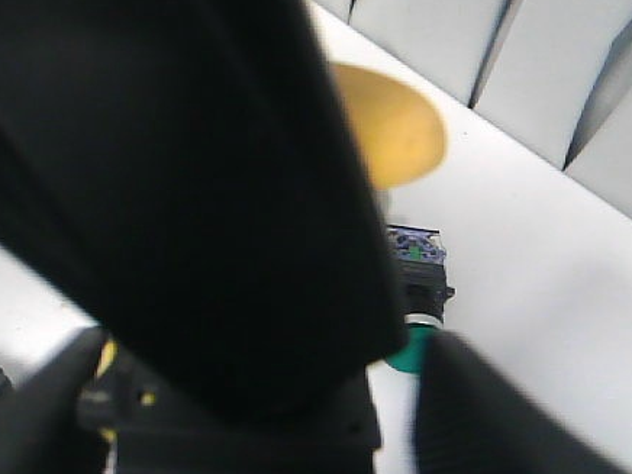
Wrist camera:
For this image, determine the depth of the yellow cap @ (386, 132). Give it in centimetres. 9.9 centimetres
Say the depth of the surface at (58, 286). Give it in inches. 2.9 inches
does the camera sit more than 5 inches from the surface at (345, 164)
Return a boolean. false
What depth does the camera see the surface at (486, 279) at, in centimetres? 44.6 centimetres
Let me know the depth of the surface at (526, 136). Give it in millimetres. 511 millimetres
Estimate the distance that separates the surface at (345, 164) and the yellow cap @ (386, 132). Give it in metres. 0.029 metres
